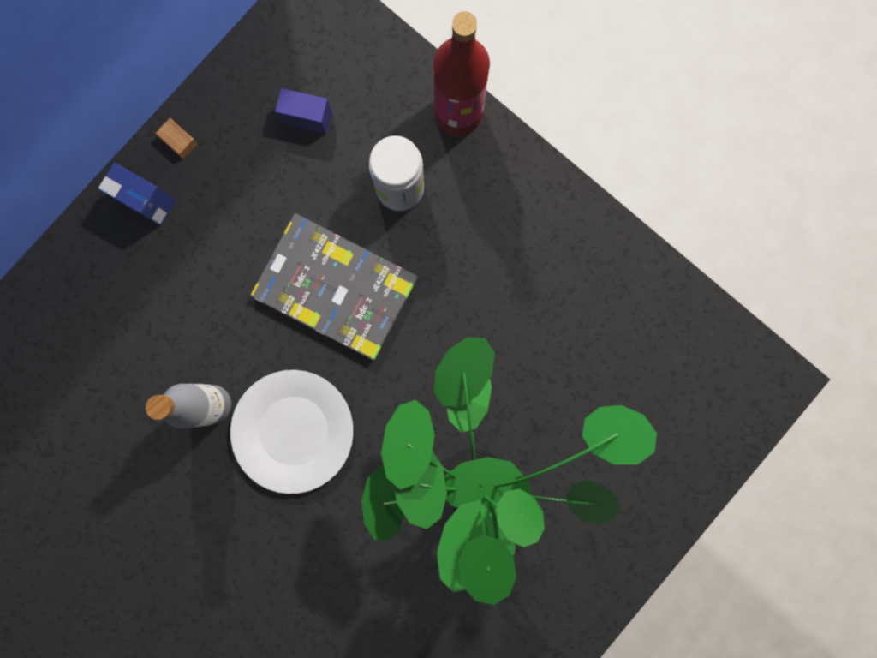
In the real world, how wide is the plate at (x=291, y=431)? approximately 182 millimetres
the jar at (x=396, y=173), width approximately 72 millimetres
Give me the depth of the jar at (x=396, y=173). approximately 1085 millimetres
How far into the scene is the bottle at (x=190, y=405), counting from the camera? approximately 1042 millimetres
